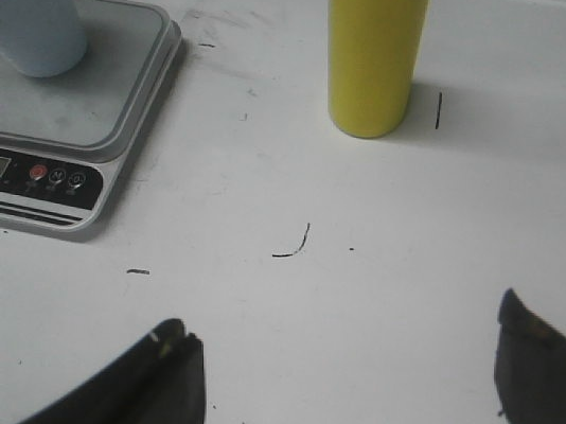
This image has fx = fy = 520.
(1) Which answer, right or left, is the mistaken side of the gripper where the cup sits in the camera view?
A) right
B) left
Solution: A
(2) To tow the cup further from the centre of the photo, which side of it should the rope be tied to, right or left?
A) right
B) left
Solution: B
